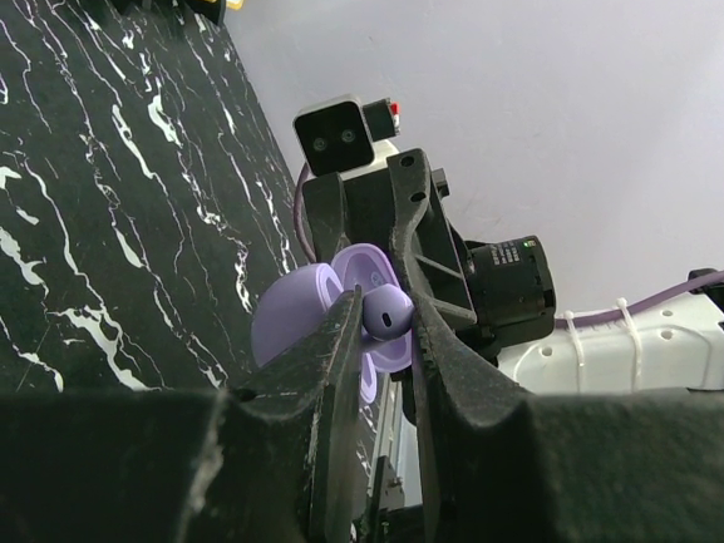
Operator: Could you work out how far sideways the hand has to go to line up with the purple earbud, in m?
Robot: right by 0.001m
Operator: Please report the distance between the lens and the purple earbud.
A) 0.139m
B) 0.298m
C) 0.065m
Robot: A)
